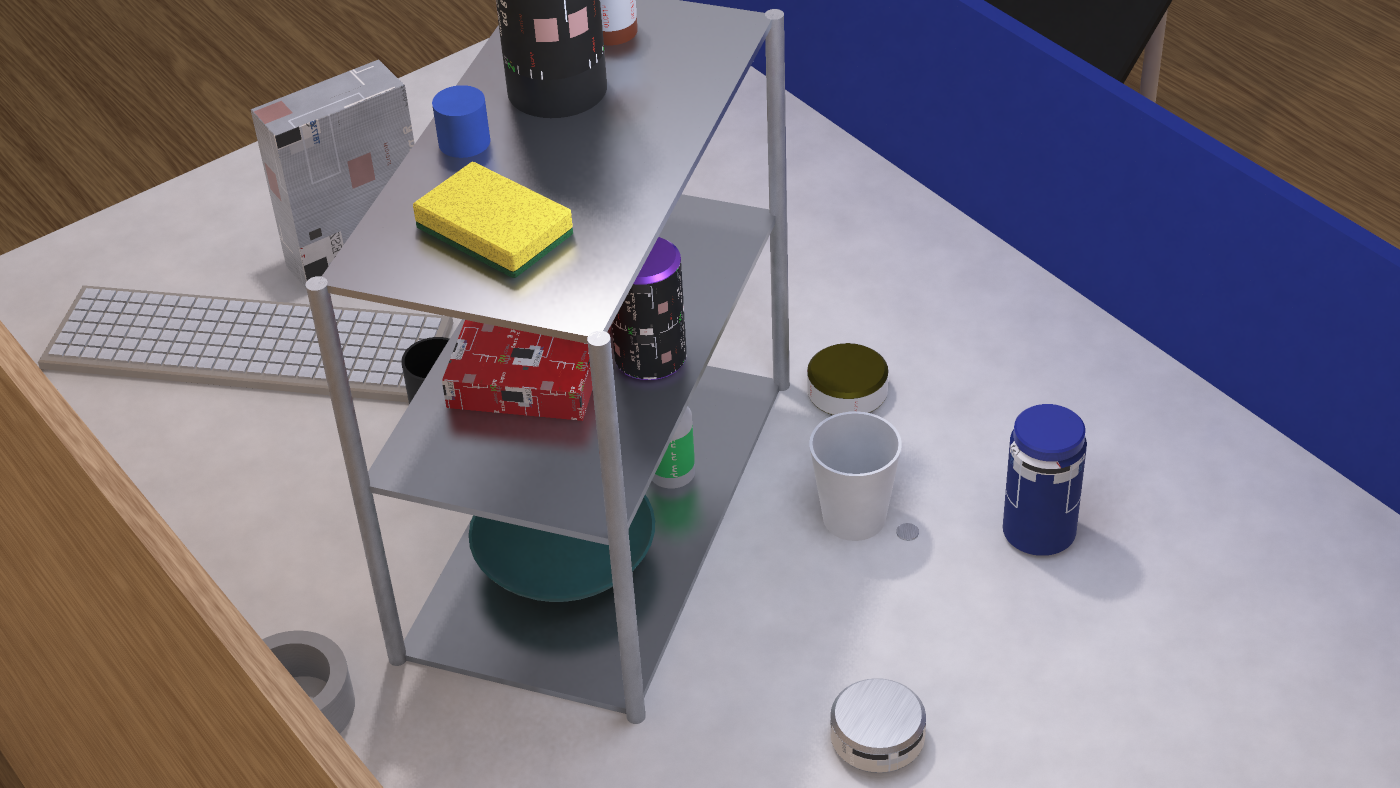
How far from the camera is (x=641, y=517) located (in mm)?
2059

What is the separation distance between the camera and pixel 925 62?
2367 mm

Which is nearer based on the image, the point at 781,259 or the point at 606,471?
the point at 606,471

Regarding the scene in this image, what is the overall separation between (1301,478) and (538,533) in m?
0.77

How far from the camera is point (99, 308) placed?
235.2cm

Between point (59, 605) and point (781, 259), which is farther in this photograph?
point (781, 259)

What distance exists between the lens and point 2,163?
3.82 m

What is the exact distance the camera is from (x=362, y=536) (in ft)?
6.11

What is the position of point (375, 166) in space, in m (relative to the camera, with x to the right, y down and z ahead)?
(-0.359, -0.252, 2.331)

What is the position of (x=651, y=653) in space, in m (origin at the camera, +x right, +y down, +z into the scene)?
(-0.045, 0.243, 1.969)

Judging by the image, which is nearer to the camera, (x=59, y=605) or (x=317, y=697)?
(x=59, y=605)

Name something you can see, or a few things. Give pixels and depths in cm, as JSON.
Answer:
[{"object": "can", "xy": [878, 725], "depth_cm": 186.4}]

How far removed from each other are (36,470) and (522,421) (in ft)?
1.55

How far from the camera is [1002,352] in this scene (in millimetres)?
2264

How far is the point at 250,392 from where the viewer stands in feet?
7.43

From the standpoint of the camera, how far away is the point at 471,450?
1850 mm

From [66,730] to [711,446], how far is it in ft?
2.33

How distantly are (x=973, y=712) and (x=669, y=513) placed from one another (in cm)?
37.6
